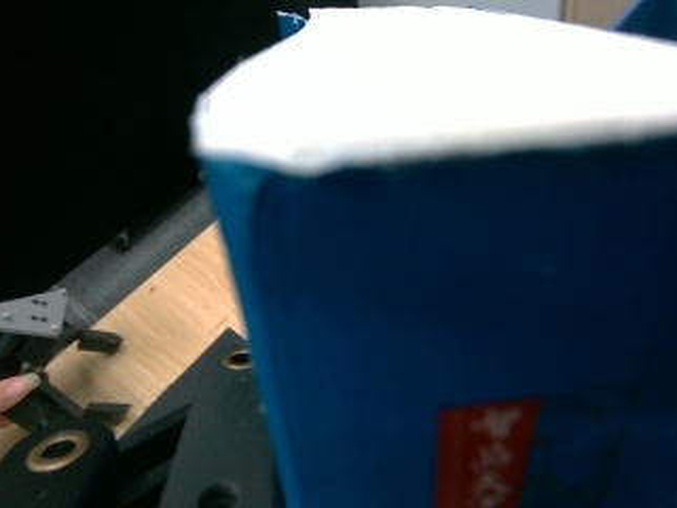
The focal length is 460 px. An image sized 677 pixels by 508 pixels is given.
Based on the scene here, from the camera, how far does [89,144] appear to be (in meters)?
1.337

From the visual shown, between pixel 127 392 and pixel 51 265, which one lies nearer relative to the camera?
pixel 127 392

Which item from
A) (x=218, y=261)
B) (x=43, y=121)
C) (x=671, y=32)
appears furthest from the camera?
(x=43, y=121)

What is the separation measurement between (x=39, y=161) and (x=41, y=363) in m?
1.001

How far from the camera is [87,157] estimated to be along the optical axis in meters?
1.354

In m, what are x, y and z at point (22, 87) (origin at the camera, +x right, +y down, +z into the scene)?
(-0.751, -0.396, 1.123)

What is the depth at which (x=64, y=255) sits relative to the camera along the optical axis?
144.8 centimetres

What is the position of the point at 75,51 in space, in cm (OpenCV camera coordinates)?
(-66.6, -51.3, 119.0)

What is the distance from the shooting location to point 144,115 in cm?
144.2

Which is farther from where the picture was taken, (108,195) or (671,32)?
(108,195)

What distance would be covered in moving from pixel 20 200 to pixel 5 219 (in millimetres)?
60

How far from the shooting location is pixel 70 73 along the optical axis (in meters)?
1.202

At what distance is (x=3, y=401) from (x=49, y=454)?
1.378 ft

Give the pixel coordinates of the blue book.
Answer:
(504, 318)

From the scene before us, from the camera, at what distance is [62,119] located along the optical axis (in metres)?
1.237

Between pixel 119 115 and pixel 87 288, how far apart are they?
0.606 meters

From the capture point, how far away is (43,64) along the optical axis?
114.2cm

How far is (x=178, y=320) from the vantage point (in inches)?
20.86
